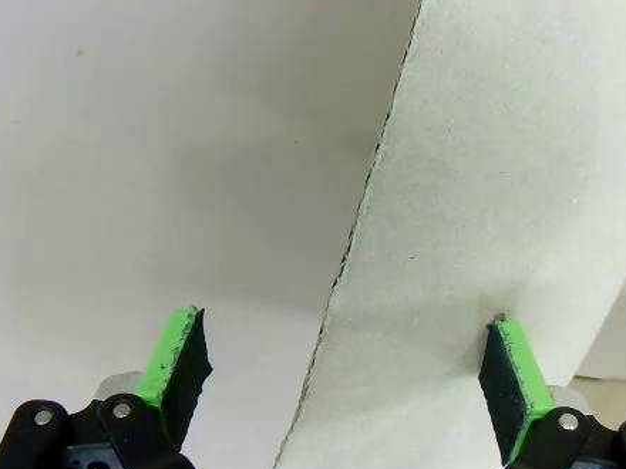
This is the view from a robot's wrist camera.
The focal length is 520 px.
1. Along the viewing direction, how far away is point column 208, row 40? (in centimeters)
About 23.2 centimeters.
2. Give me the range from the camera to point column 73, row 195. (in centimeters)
About 26.4 centimeters.
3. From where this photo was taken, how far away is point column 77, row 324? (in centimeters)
About 30.0 centimeters.
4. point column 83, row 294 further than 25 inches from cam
Nope.
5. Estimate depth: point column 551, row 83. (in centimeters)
About 11.8 centimeters.
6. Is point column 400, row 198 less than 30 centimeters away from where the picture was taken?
Yep.
